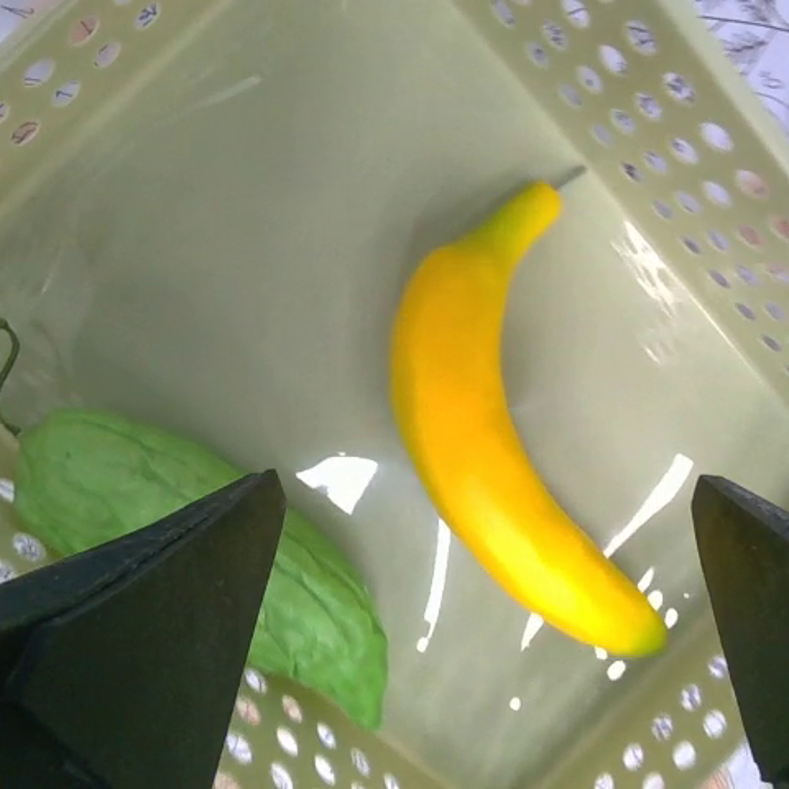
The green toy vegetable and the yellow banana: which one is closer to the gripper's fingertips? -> the yellow banana
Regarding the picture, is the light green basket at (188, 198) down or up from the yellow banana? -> up
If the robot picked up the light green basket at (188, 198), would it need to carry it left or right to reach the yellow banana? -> right
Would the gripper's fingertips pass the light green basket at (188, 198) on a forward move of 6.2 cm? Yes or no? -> no
